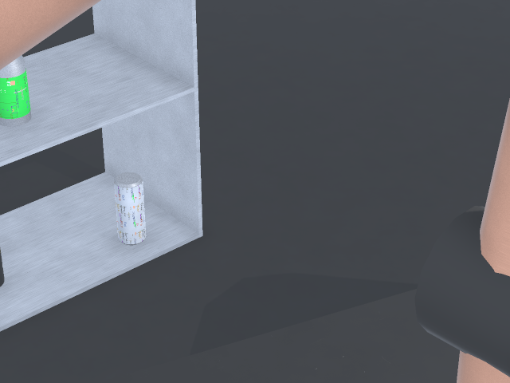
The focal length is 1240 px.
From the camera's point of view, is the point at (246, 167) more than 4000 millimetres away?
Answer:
no
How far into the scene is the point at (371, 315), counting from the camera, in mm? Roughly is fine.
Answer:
1170 millimetres
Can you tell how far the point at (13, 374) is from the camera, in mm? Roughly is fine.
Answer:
2040 millimetres
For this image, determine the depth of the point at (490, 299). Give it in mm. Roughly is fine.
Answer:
815 millimetres
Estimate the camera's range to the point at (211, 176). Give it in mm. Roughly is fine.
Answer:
2577 millimetres
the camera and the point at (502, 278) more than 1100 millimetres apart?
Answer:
no
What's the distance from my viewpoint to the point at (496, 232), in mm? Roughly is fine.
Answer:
814 millimetres
